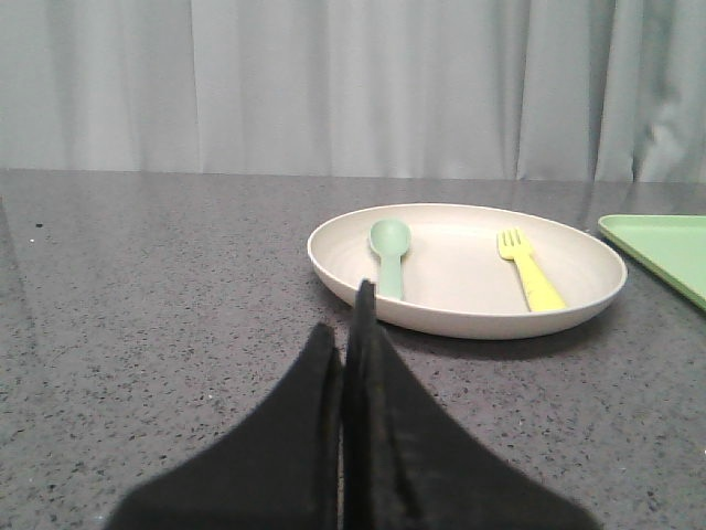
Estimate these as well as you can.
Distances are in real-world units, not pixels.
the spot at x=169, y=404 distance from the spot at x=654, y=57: 73.1 cm.
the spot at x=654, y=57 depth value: 71.4 cm.
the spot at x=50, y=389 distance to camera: 28.0 cm.
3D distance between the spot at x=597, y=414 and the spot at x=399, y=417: 23.1 cm.
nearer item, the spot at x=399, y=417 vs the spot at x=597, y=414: The spot at x=399, y=417.
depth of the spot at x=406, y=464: 6.6 cm.
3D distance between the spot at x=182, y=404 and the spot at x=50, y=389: 7.2 cm.
